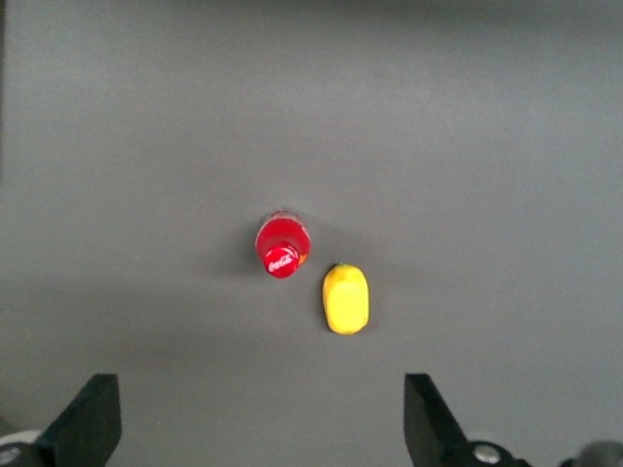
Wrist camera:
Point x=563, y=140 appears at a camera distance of 564 millimeters.
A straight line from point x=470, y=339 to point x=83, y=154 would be 506 millimeters long.
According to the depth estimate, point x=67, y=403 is 582 millimeters from the camera.
